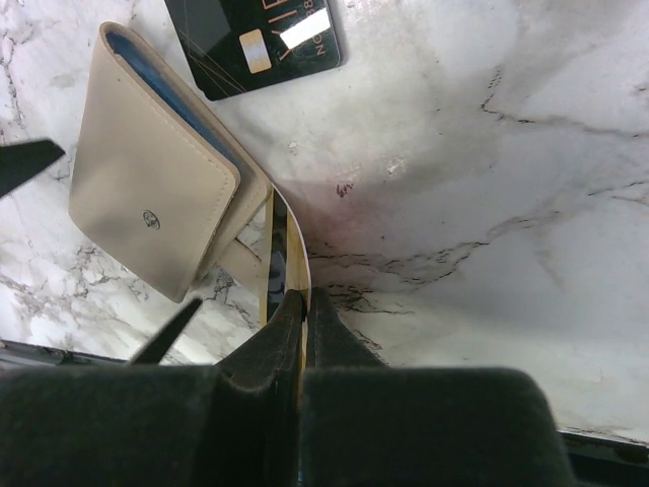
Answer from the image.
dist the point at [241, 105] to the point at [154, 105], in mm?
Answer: 28 millimetres
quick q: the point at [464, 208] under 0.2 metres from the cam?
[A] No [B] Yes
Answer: [B]
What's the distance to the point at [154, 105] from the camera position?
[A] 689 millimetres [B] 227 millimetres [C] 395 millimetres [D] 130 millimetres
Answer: [D]
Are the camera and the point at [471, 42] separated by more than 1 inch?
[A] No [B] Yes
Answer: [B]
